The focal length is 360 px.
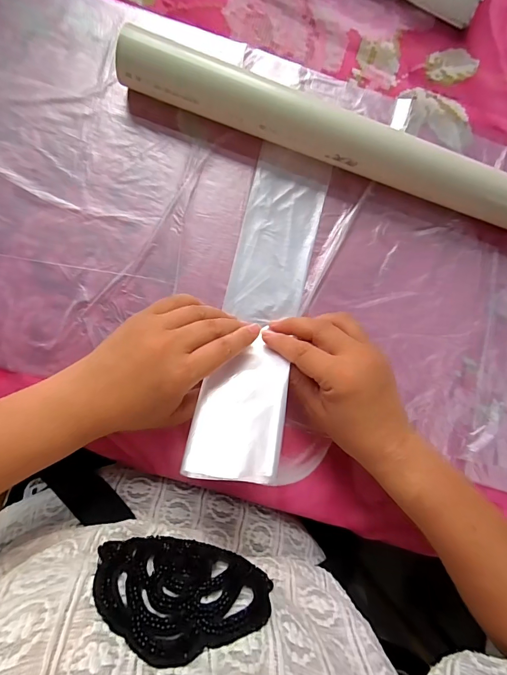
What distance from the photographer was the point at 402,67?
32.3cm

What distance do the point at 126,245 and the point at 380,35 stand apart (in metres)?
0.29

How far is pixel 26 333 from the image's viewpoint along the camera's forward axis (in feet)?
0.92

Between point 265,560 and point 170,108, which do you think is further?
point 170,108

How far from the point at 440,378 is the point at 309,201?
0.19 m

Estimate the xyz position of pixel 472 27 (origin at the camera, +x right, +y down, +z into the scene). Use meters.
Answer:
(0.199, -0.281, 0.330)

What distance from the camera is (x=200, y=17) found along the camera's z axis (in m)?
0.30

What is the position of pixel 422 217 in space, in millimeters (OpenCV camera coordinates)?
(149, -106, 322)

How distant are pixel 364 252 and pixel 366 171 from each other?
0.07m

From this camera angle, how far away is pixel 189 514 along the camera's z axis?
300 millimetres

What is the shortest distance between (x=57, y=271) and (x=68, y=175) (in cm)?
7.6

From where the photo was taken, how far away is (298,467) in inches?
12.10

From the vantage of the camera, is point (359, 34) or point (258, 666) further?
point (359, 34)

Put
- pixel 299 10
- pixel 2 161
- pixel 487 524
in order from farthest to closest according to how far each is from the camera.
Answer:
pixel 299 10
pixel 2 161
pixel 487 524

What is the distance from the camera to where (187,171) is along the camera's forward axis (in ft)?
0.98

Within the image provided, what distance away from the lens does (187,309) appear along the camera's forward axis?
0.26 meters

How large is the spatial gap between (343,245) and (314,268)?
0.107ft

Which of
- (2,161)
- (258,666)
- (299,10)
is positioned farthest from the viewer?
(299,10)

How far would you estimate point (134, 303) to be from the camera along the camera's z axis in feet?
0.95

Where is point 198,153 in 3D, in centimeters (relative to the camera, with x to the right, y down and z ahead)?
(-4.5, -15.2, 29.9)

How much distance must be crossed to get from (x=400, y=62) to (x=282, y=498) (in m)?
0.40

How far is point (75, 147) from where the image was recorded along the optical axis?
28.7cm

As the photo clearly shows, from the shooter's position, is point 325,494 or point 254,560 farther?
point 325,494
